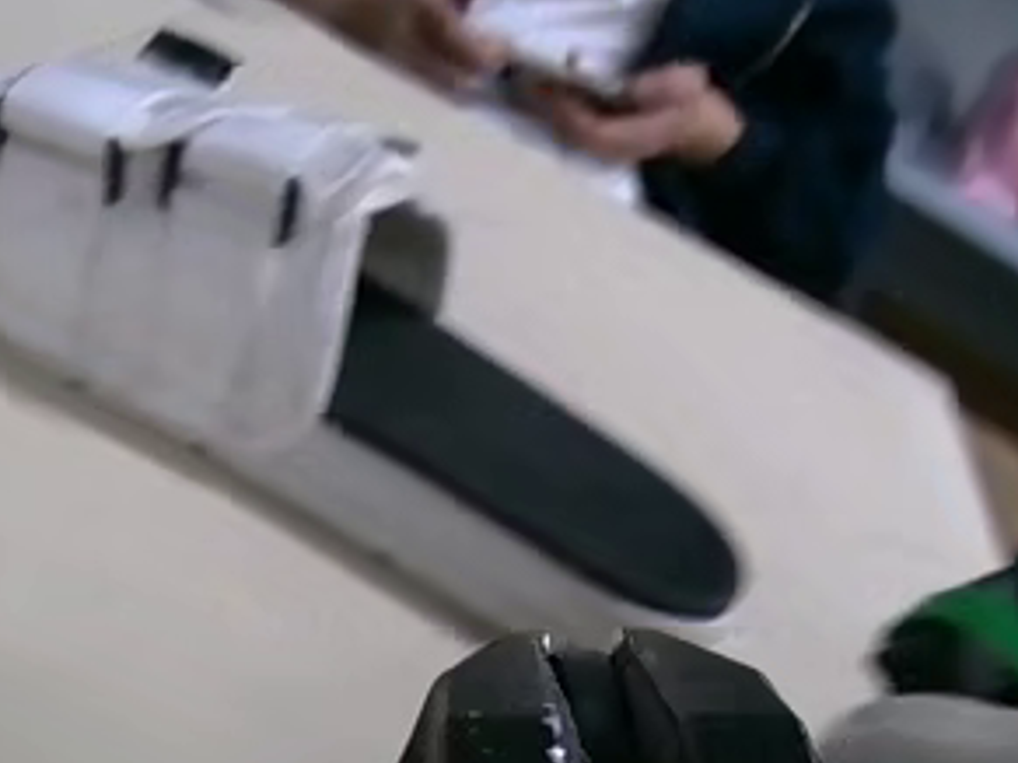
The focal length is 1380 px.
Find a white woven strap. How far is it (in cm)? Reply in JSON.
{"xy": [162, 236], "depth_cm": 31.0}
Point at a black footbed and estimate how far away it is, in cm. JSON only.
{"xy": [421, 397], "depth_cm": 35.3}
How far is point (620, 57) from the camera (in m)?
1.08
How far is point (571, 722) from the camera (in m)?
0.08
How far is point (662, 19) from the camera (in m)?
1.08
